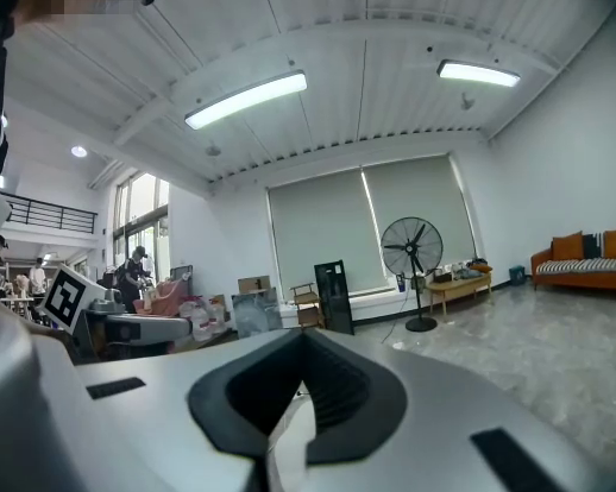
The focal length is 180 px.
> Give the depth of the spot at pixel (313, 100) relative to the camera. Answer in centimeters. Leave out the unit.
178.1
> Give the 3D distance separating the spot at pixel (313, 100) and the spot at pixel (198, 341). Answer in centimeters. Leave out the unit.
355.1
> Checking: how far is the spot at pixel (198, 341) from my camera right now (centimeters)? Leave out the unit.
216.7
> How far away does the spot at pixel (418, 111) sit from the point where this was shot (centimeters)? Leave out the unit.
202.3
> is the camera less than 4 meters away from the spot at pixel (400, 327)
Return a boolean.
True
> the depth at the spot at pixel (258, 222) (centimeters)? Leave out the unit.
311.9
